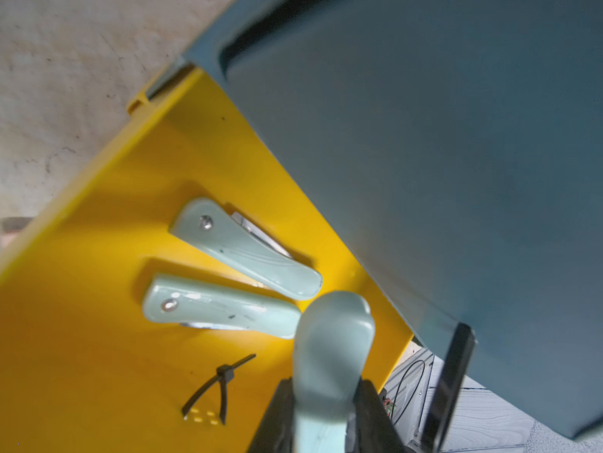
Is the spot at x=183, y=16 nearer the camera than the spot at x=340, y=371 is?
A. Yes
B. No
B

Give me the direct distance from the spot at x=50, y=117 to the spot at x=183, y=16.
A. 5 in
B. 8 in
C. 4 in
C

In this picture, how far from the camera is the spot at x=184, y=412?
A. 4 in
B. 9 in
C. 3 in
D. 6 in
D

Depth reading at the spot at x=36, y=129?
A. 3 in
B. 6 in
B

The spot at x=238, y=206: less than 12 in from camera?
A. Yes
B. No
A

